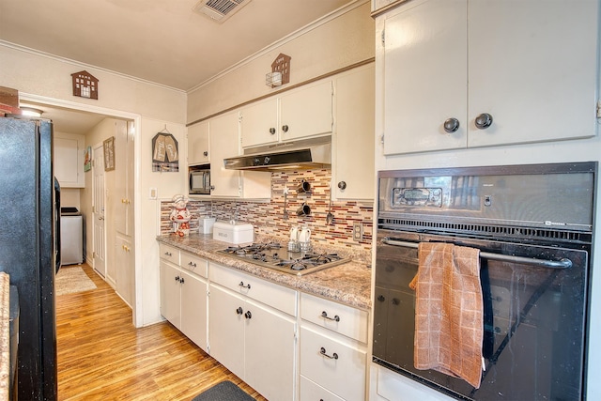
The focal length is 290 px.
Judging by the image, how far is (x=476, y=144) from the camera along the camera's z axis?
994 millimetres

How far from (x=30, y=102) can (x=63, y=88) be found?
0.26 m

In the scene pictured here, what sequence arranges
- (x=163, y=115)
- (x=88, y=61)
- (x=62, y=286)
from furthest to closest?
(x=62, y=286) → (x=163, y=115) → (x=88, y=61)

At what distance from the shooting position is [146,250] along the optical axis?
300cm

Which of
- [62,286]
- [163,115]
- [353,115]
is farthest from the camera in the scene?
[62,286]

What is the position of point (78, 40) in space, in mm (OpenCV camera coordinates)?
(-1654, -1189, 2193)

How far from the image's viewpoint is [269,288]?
5.81ft

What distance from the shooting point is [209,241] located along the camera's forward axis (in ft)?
8.94

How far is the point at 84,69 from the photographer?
8.55ft

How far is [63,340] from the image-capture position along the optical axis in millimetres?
2738

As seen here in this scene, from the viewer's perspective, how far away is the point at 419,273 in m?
1.08

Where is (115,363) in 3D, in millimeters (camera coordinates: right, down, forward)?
(-1493, 1315, 2371)

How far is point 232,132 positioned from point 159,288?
6.03ft

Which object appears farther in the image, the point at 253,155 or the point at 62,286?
the point at 62,286

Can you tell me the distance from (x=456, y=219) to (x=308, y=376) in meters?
1.14

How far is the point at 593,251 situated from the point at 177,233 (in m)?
3.03

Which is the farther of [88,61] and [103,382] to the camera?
[88,61]

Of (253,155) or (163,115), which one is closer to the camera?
(253,155)

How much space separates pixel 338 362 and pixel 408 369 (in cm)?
39

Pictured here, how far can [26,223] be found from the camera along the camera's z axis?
1003 millimetres

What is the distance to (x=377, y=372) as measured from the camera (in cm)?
126

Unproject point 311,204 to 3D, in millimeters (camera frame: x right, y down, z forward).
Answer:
(87, 30, 2359)

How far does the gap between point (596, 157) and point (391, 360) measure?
967 mm
